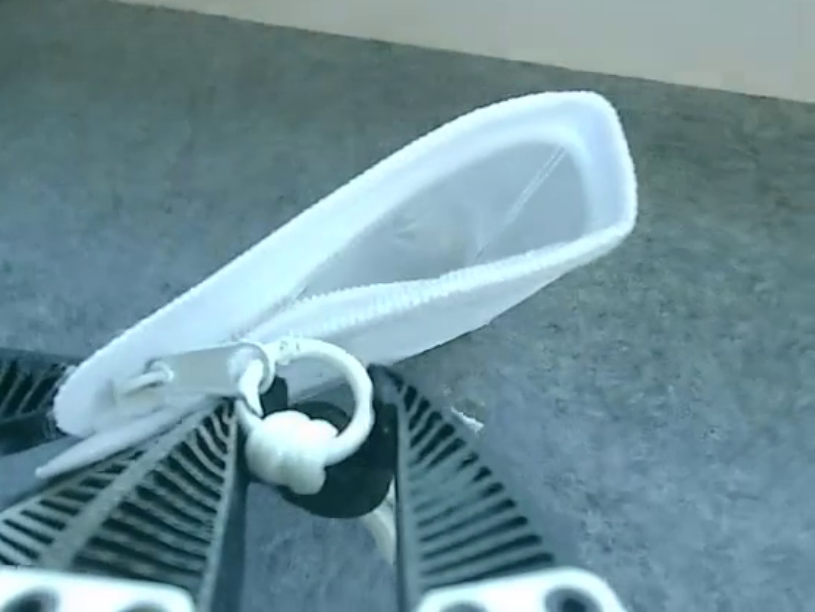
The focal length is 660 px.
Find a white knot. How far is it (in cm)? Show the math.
Position in the image: (289, 443)
Edges: (248, 436), (324, 461)
Span in pixels = √((324 − 248)² + (461 − 436)²) = 80 px
Actual span ≈ 1.3 cm
Distance from the camera = focal length × actual span ÷ span in pixels = 660 × 1.3 ÷ 80 = 10.7 cm
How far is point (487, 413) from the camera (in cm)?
29.1
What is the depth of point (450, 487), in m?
0.093
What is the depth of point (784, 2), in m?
0.388
